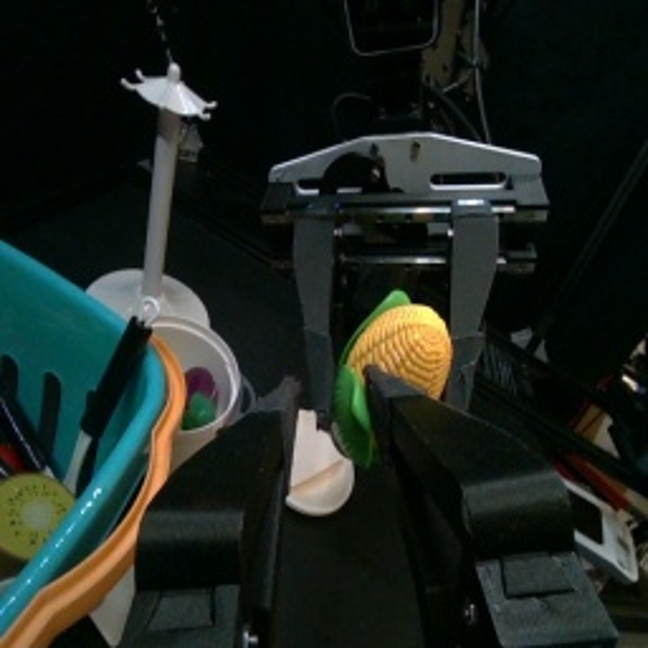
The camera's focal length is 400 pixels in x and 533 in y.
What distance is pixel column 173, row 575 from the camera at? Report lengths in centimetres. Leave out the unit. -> 6.8
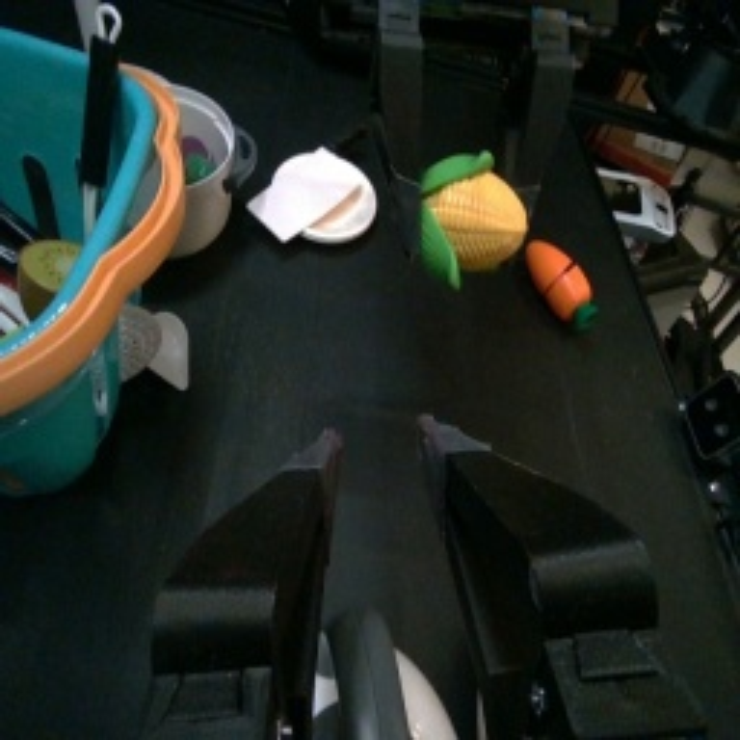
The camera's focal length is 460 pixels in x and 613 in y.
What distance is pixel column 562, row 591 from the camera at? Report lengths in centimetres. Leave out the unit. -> 7.2
